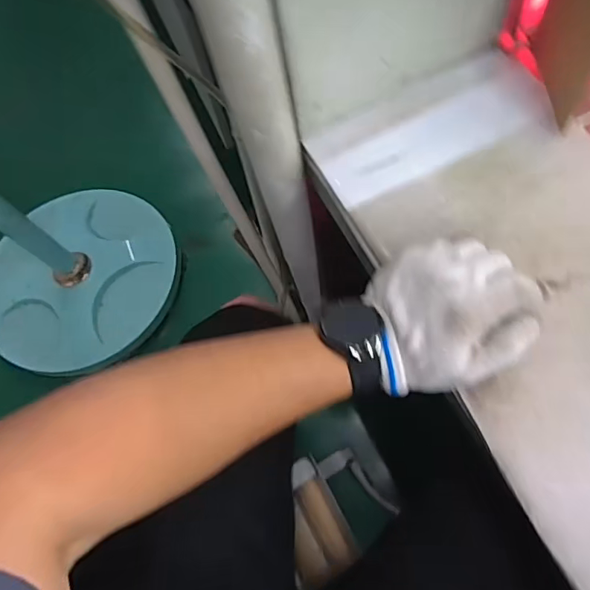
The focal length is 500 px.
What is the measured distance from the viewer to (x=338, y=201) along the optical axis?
0.454 meters

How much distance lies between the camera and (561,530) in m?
0.353

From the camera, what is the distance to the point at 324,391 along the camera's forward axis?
1.141 ft

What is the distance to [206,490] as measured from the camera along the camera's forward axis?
469mm

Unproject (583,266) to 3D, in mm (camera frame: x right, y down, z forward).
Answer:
(246, -25, 399)

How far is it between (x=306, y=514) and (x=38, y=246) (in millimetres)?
805

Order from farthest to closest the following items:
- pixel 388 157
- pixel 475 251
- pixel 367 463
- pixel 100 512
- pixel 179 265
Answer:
1. pixel 179 265
2. pixel 367 463
3. pixel 388 157
4. pixel 475 251
5. pixel 100 512

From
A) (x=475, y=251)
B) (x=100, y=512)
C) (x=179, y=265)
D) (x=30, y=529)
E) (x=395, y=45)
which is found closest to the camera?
(x=30, y=529)

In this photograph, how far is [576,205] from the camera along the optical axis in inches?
16.31

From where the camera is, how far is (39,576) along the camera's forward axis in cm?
25.5

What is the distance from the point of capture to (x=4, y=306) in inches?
48.13

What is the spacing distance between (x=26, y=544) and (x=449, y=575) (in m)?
0.410

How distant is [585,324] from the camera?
38.6cm

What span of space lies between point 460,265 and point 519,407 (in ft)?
0.395

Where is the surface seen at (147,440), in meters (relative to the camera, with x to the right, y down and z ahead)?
(-0.075, 0.074, 0.282)

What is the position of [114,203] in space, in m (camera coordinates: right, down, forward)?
(-0.451, -0.243, 1.307)

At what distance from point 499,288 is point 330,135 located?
224mm

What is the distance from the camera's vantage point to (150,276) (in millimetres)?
1403

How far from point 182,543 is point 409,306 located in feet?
0.917

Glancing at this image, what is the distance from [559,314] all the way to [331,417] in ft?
2.212

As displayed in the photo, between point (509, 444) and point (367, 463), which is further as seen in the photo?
point (367, 463)

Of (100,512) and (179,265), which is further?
(179,265)
